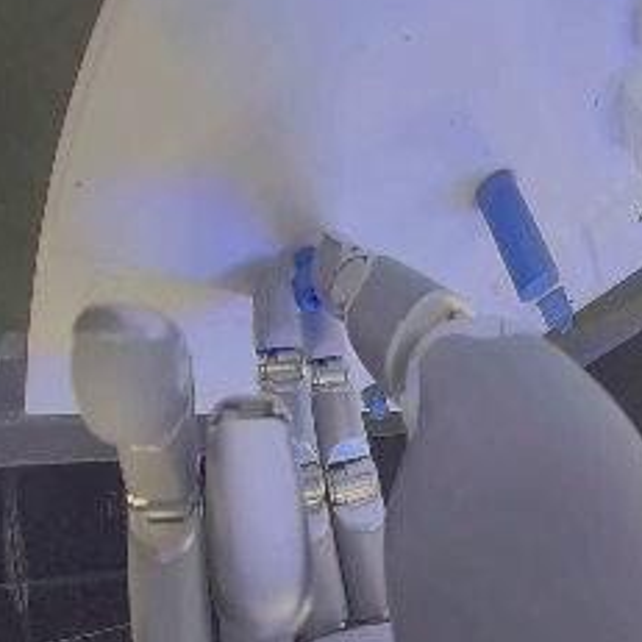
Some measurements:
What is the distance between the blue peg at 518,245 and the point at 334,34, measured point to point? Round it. 8 cm
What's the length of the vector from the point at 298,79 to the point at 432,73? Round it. 4 cm
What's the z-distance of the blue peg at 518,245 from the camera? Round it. 11 cm
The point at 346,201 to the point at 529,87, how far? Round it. 7 cm
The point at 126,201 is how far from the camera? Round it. 11 cm
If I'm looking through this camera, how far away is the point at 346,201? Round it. 14 cm
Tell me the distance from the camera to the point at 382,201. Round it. 14 cm
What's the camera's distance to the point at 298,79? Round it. 10 cm
